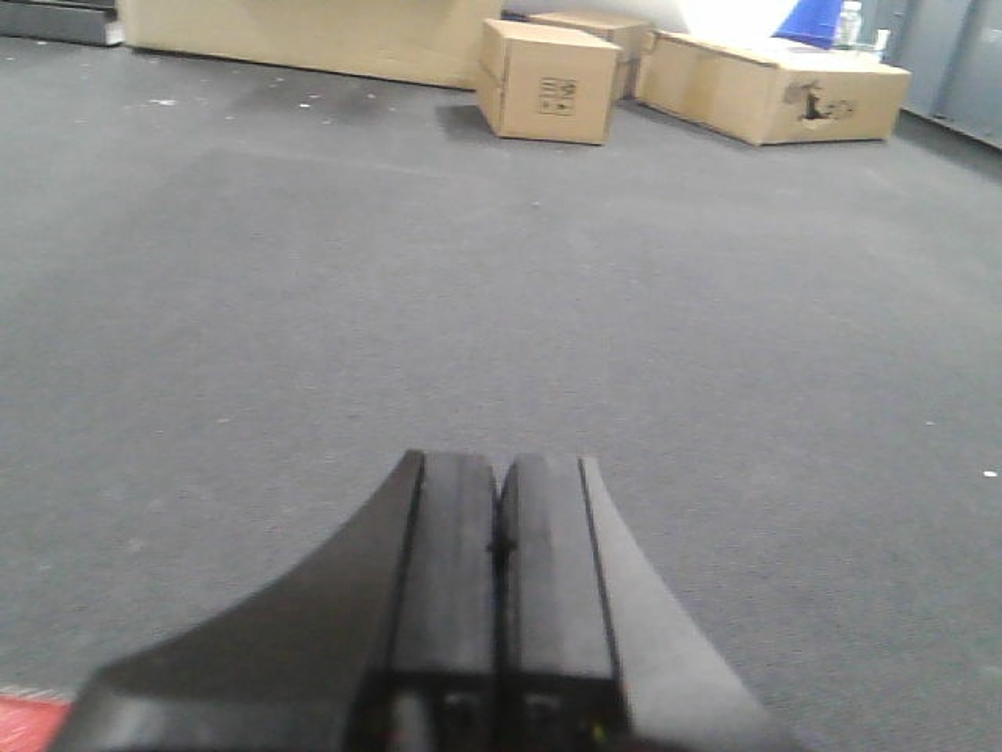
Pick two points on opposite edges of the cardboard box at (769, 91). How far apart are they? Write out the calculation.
True size ≈ 32.9 cm
Endpoints: (643, 63), (895, 120)
Size in the image = √((895 − 643)² + (120 − 63)²) = 258 px
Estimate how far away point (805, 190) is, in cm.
76.4
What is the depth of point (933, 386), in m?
0.442
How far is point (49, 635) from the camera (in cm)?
23.1
